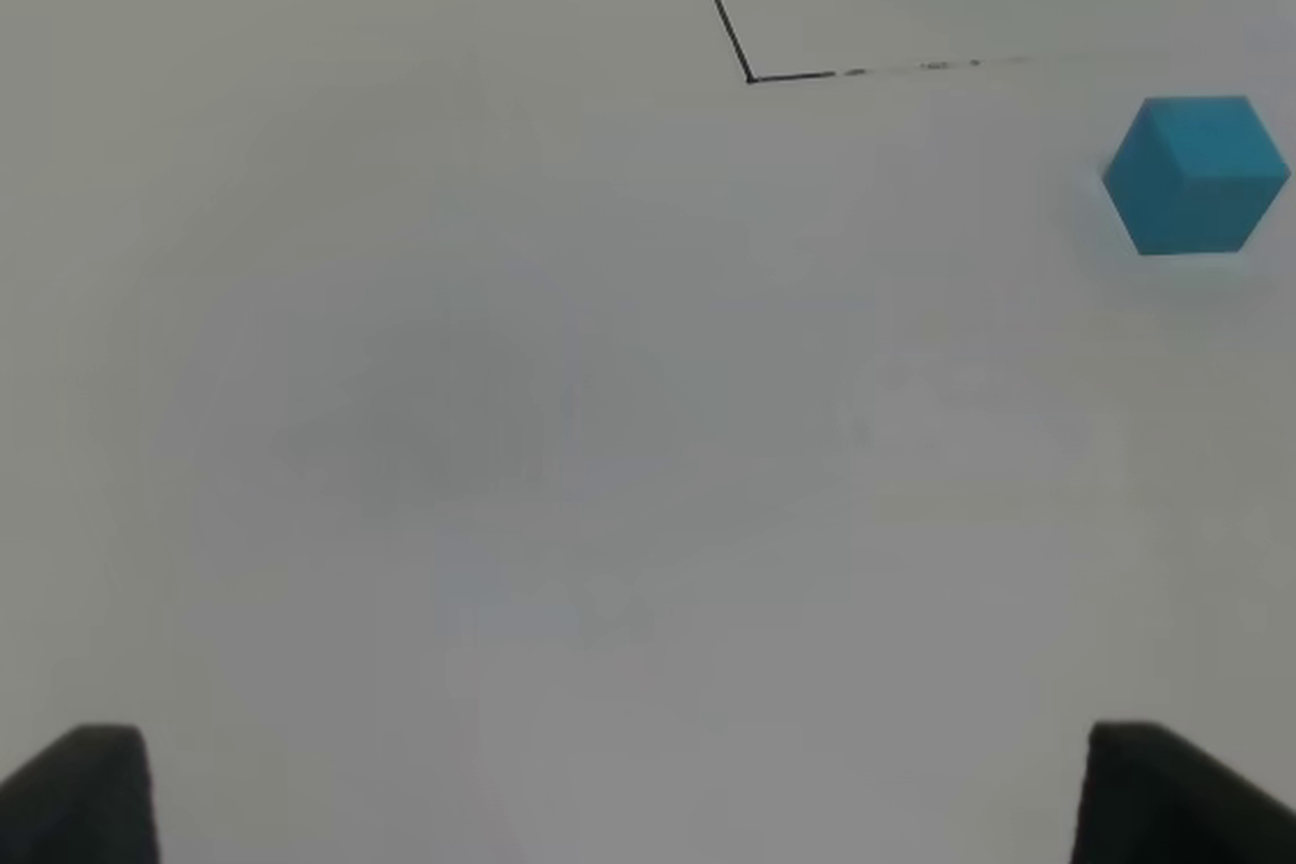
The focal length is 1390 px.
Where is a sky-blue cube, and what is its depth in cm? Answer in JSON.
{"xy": [1196, 173], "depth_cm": 47.8}
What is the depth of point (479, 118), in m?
0.52
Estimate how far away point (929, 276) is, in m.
0.49
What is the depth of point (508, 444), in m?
0.43
